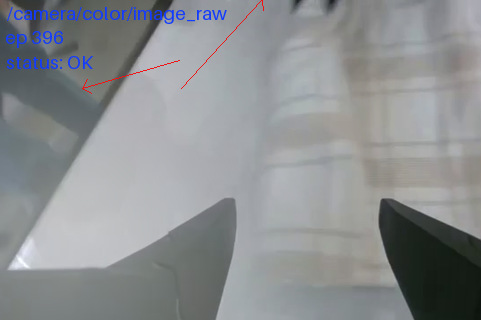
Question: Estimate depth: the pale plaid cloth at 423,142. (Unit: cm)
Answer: The pale plaid cloth at 423,142 sits about 19.5 centimeters away.

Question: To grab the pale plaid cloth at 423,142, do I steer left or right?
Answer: Right!

